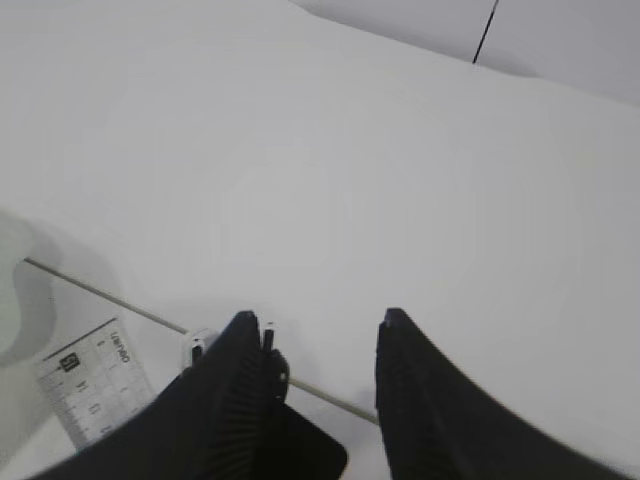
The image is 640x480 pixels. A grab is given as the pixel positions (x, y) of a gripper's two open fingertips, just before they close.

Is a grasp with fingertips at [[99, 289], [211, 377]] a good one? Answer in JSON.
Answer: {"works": false, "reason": "slips"}

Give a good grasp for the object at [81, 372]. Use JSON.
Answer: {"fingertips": [[10, 440], [180, 355]]}

